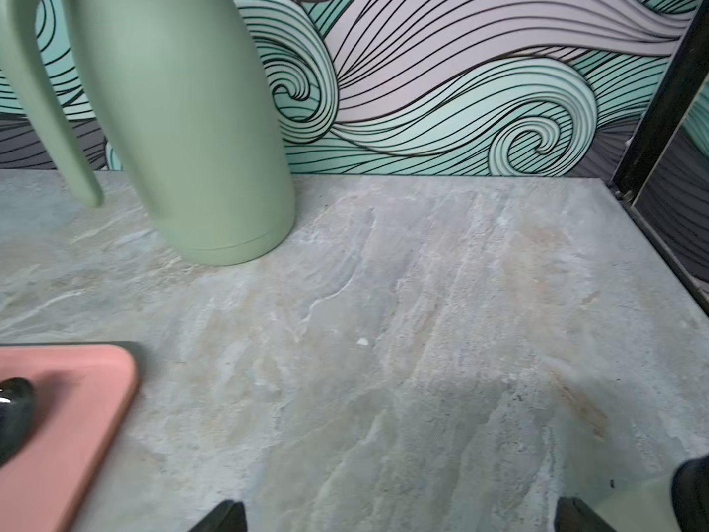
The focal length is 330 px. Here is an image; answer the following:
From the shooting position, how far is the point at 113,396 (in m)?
0.250

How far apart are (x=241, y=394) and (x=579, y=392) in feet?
0.799

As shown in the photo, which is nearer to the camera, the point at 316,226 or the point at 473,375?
the point at 473,375

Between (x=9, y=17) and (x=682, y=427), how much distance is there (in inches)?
18.22

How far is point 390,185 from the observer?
1.249 ft

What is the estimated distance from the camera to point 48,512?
21.1 centimetres

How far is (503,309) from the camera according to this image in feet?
0.885

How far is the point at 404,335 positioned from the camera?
0.264m

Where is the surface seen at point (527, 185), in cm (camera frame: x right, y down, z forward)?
(20.3, -8.8, 37.0)

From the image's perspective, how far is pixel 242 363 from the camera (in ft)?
0.855

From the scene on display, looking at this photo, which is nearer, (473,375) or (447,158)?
(473,375)

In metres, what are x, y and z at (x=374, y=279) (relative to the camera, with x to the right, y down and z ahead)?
(0.020, 0.012, 0.299)

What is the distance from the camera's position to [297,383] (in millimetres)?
248

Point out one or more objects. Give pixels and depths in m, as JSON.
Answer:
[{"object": "green jug", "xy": [178, 109], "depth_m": 0.245}]

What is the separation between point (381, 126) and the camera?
1.389 ft

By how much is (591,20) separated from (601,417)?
1.238 ft

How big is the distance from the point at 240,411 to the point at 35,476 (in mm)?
117

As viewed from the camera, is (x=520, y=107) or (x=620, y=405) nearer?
(x=620, y=405)
